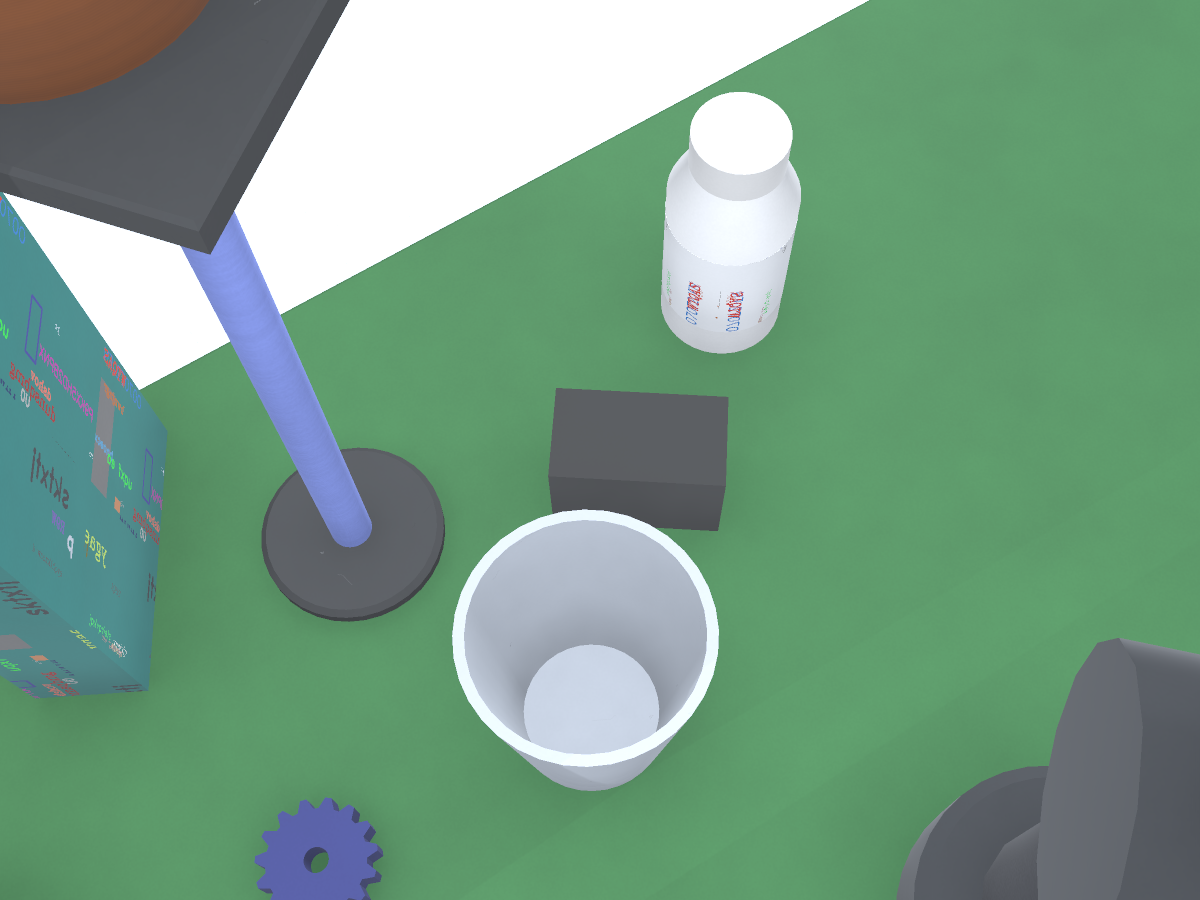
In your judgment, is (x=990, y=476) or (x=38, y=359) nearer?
(x=38, y=359)

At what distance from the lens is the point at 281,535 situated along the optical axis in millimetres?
444

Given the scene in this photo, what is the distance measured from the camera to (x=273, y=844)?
401mm

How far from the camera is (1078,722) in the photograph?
0.273 metres

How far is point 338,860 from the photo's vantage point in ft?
1.308

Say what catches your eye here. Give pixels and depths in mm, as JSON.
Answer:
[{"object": "cup", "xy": [586, 644], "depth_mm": 431}, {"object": "bottle", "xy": [729, 224], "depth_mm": 414}]

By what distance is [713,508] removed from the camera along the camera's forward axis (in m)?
0.434

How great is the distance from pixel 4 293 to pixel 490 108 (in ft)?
3.596

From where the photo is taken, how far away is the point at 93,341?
0.402 metres

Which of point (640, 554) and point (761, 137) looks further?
point (761, 137)

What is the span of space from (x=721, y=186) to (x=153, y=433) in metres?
0.203

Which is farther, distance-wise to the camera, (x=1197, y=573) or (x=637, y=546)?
(x=1197, y=573)

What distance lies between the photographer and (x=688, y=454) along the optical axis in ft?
1.385

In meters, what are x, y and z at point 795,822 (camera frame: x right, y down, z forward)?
(0.059, 0.112, 0.412)

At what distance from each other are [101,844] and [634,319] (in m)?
0.242

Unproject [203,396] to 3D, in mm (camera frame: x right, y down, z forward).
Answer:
(-137, -19, 475)

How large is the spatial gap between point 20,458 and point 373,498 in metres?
0.128

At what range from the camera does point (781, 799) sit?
41.5cm
